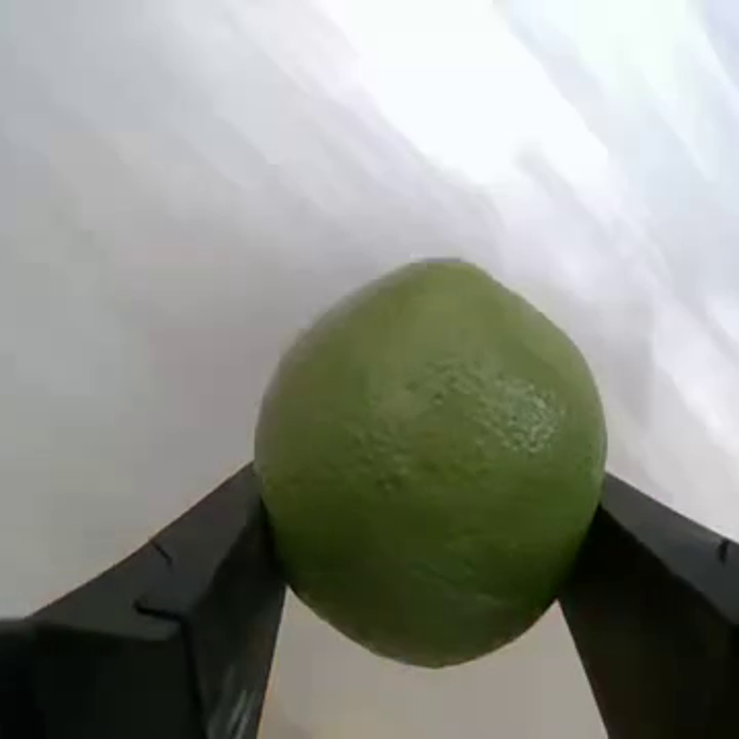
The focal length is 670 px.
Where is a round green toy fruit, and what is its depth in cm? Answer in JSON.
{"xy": [430, 442], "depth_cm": 7.5}
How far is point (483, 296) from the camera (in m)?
0.081
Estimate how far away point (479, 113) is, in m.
0.150
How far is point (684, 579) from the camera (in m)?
0.066
